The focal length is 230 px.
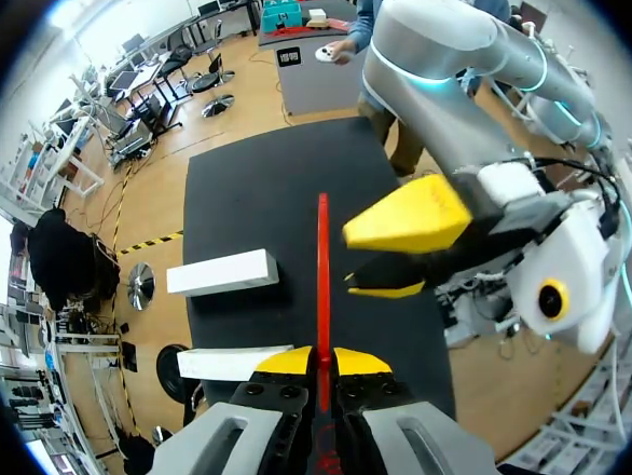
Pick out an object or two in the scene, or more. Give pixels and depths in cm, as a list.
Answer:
- tabletop [268, 189]: 67.2 cm

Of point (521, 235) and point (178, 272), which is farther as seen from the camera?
point (178, 272)

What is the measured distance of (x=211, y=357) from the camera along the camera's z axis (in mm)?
420

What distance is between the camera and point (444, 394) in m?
0.440

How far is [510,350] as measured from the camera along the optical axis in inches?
41.25

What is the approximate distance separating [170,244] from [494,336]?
246.0cm

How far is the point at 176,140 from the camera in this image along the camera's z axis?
6.183 feet

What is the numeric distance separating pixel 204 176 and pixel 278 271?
0.440 meters

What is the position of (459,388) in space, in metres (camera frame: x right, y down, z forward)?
(0.933, 0.972, 1.025)

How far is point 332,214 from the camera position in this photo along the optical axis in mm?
631

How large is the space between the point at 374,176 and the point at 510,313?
39.24 inches

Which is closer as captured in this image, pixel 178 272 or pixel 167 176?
pixel 178 272

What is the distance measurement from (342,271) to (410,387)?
36.5 centimetres

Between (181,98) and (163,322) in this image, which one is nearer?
(163,322)

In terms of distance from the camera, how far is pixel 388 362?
1.615 ft

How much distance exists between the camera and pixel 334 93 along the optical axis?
1.610 m

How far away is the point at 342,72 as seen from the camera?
1.417 m

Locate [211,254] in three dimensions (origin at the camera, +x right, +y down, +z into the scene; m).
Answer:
(-0.303, 0.045, 0.616)
